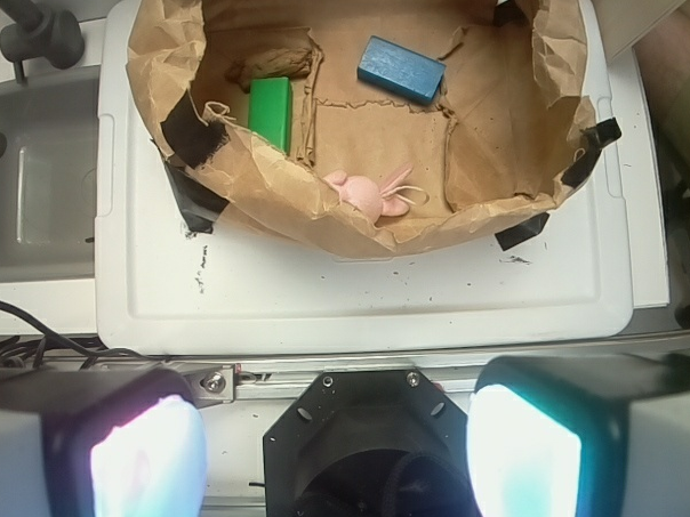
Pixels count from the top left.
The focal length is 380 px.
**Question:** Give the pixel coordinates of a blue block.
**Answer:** (x=401, y=67)

